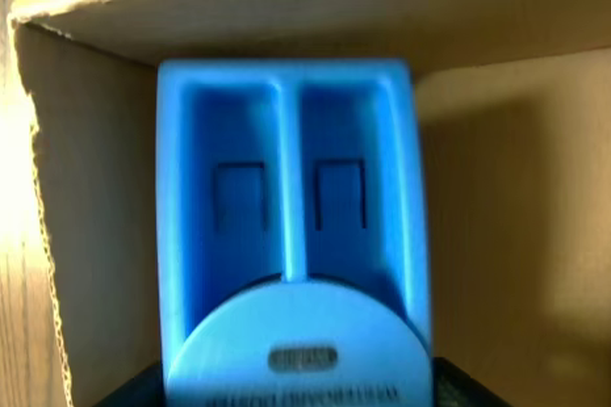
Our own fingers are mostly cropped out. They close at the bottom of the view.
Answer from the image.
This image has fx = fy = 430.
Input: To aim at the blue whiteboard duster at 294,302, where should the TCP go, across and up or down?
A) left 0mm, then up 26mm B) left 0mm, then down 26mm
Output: A
